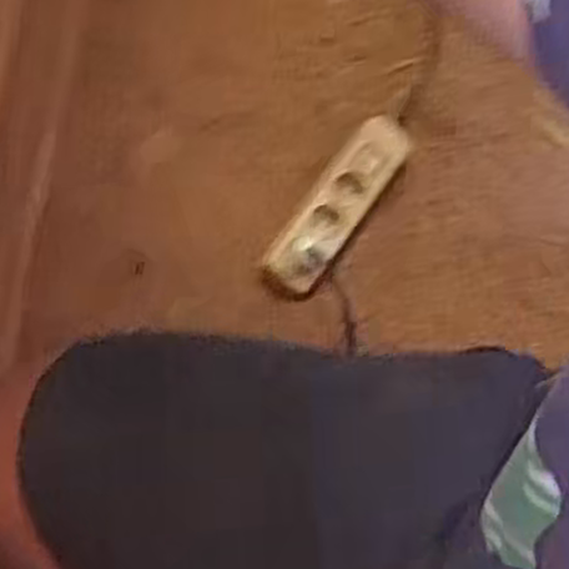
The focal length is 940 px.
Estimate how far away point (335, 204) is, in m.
0.965
